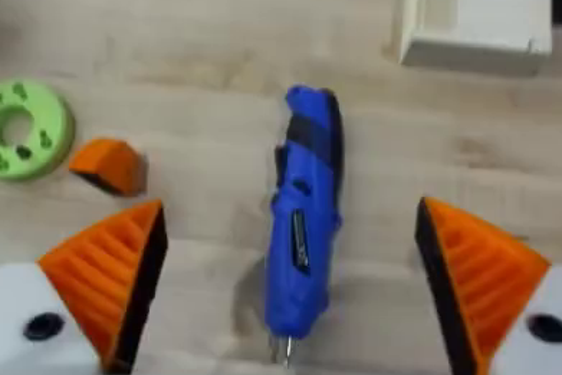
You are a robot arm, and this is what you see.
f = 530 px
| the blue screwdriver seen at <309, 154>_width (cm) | 5.1 |
